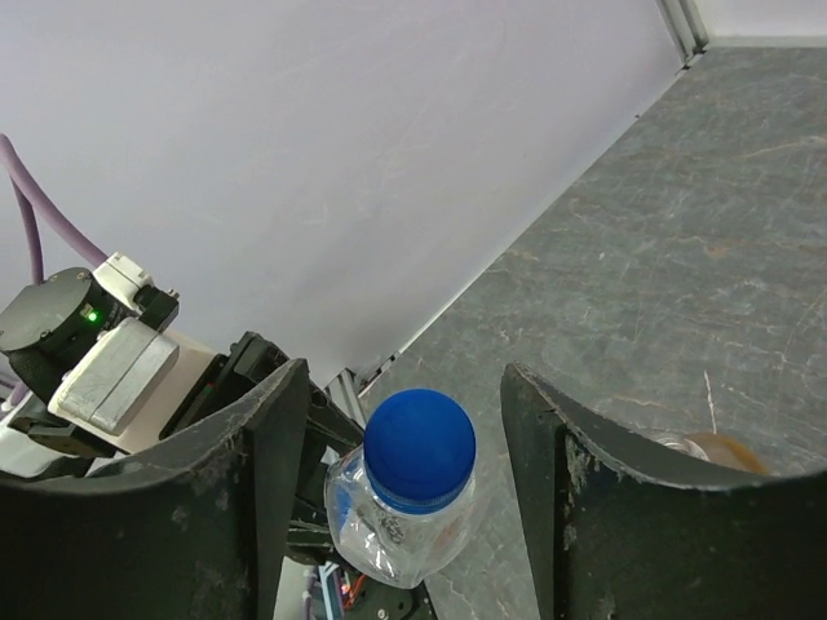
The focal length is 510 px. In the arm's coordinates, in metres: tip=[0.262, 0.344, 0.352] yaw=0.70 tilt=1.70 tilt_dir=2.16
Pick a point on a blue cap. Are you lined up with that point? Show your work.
Blue cap: at (420, 442)
Going straight down, the gripper lands: below the image
Offset right in the image ~ 0.003 m
Offset up in the image ~ -0.023 m (measured parallel to the ground, though from here the point appears above the landing spot)
Image right, in the arm's axes = (cos(yaw), sin(yaw)) = (cos(0.70), sin(0.70)) = (0.765, 0.644)
Image up, in the arm's axes = (-sin(yaw), cos(yaw)) = (-0.644, 0.765)
Move = offset right * image right + offset up * image up = 0.003 * (0.765, 0.644) + (-0.023) * (-0.644, 0.765) = (0.017, -0.016) m
Goal = tip + move = (0.262, 0.344) + (0.017, -0.016) = (0.279, 0.328) m
Length of the move = sqrt(0.017**2 + (-0.016)**2) = 0.023 m
Lined up (within 0.02 m)? 0.023 >= 0.02, so no
